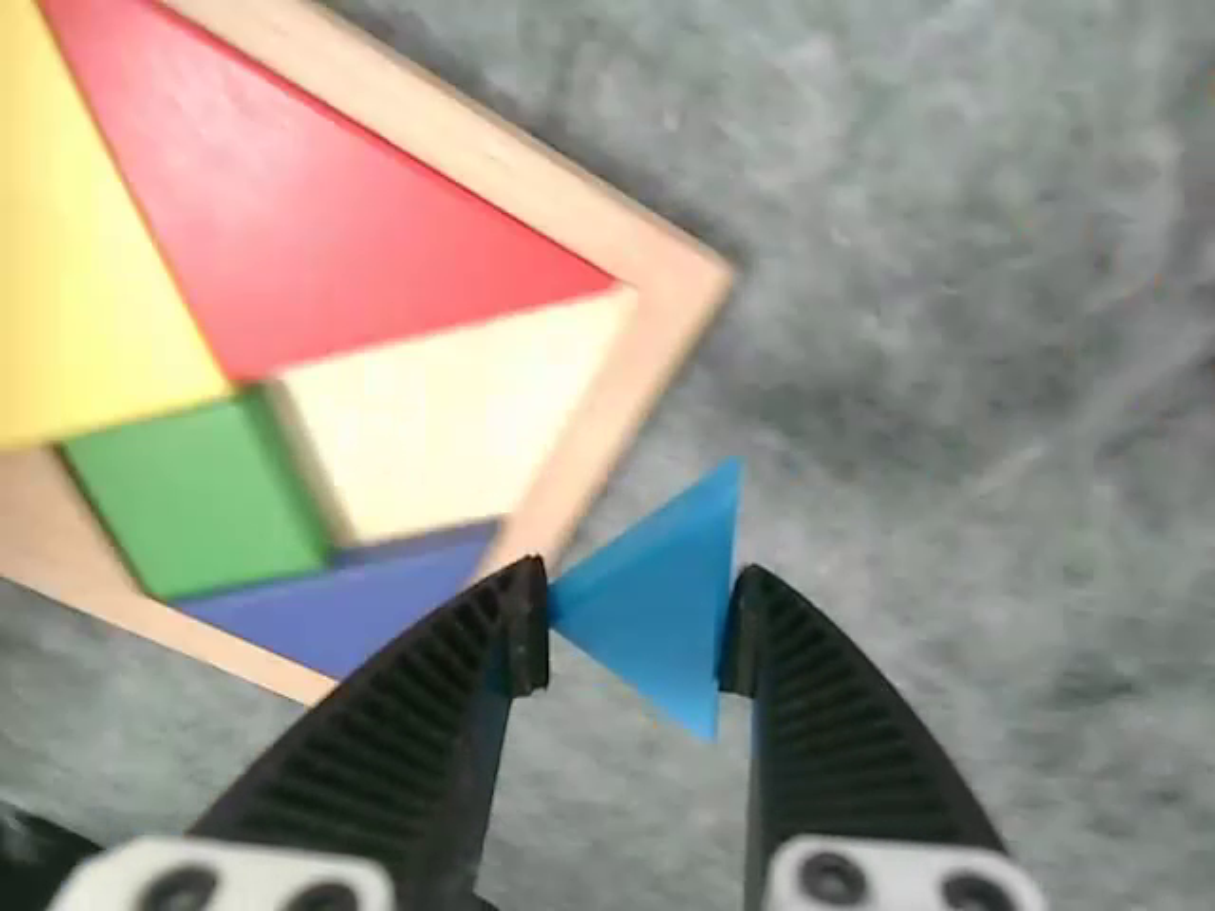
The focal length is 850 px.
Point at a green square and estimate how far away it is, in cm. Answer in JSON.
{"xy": [192, 494], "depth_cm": 15.3}
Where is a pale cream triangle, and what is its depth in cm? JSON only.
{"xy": [458, 427], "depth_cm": 15.3}
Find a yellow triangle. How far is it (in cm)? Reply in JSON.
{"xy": [86, 285], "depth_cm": 13.6}
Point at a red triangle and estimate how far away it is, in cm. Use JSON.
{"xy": [306, 211], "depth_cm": 13.1}
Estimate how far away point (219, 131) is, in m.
0.126
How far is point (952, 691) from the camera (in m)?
0.182
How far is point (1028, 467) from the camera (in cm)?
15.7
